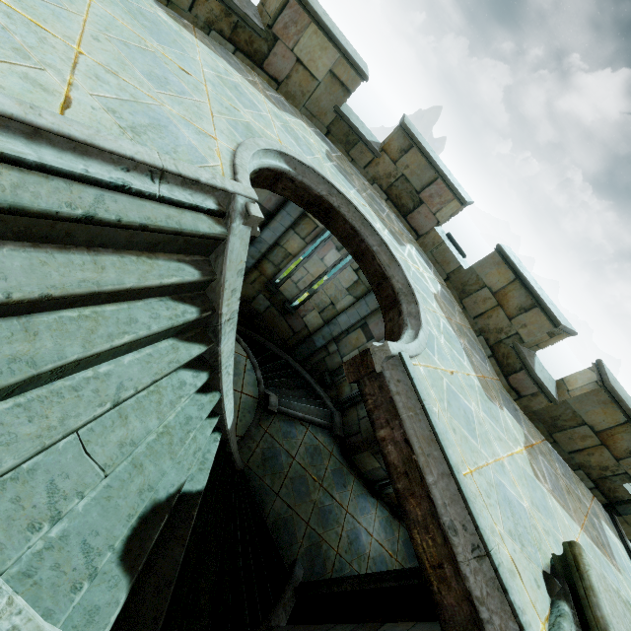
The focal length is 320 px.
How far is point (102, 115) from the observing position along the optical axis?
2.32 metres

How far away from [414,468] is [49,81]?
4.26 m

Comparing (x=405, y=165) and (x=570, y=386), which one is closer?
(x=570, y=386)

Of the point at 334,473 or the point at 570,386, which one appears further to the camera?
the point at 334,473

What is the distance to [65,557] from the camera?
209cm

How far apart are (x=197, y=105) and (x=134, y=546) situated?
172 inches

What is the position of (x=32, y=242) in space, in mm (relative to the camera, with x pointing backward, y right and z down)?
(-1954, -1756, -455)

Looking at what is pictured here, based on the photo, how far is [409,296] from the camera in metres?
5.33

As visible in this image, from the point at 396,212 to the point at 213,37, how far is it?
5166mm

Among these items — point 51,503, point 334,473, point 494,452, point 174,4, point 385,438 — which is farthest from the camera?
point 334,473

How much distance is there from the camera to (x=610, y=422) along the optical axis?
5.74 meters

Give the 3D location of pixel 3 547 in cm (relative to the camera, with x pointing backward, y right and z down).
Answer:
(-176, -174, 130)

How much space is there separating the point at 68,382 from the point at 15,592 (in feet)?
4.03

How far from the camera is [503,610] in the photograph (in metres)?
2.44

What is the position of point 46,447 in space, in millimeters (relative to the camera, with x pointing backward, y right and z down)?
(-1935, -1647, 807)

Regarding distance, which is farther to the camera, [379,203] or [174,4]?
[379,203]

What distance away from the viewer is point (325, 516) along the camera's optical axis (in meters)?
7.14

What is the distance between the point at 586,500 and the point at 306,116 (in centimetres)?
958

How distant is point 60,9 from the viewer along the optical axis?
2.70m

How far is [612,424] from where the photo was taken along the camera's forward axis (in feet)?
18.8

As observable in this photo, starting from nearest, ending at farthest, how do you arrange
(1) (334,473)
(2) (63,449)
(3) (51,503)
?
(3) (51,503) → (2) (63,449) → (1) (334,473)

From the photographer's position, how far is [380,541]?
783 centimetres

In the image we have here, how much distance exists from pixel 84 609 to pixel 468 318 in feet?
24.6
